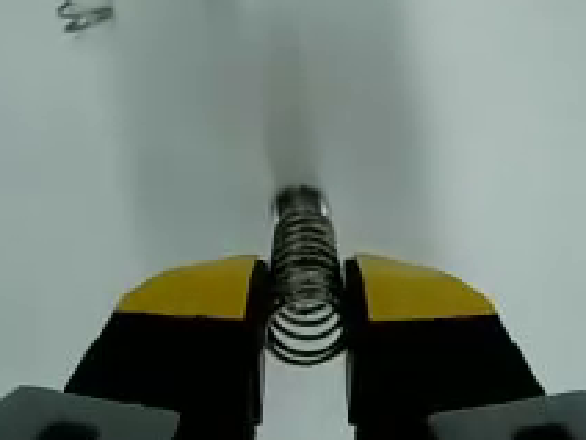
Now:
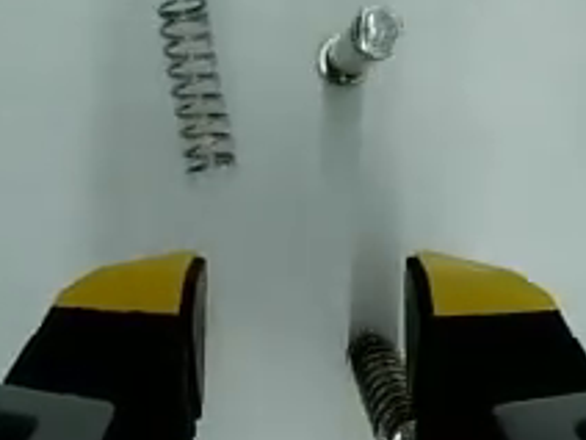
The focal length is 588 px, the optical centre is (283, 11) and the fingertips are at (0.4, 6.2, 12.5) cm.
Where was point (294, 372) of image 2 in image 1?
[212, 231]
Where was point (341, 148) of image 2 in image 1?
out of view
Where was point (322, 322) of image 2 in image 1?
[237, 173]
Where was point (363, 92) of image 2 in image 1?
out of view
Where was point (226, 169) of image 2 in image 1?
[105, 24]
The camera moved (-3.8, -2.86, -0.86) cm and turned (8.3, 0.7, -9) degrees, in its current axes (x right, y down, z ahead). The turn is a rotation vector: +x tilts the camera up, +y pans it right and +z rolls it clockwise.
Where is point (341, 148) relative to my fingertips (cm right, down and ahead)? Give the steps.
In image 1: out of view, so can't triangulate
Depth: about 17.6 cm
Right of the camera = (x - centre x) * depth / focal length = (341 - 283) * 17.6 / 588 = 1.7 cm
Down from the camera = (y - centre y) * depth / focal length = (148 - 11) * 17.6 / 588 = 4.1 cm
From the fingertips = (right, down, depth) - fingertips = (1.7, 4.1, 17.6) - (0.4, 6.2, 12.5) = (1.3, -2.1, 5.1) cm
Would closing now pinch that exact spot? no
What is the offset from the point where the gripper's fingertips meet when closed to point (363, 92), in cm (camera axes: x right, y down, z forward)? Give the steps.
In image 1: out of view, so can't triangulate
Depth: about 17.9 cm
Right of the camera = (x - centre x) * depth / focal length = (363 - 283) * 17.9 / 588 = 2.4 cm
Down from the camera = (y - centre y) * depth / focal length = (92 - 11) * 17.9 / 588 = 2.5 cm
From the fingertips = (right, down, depth) - fingertips = (2.4, 2.5, 17.9) - (0.4, 6.2, 12.5) = (2.0, -3.7, 5.4) cm
Would closing now pinch that exact spot? no
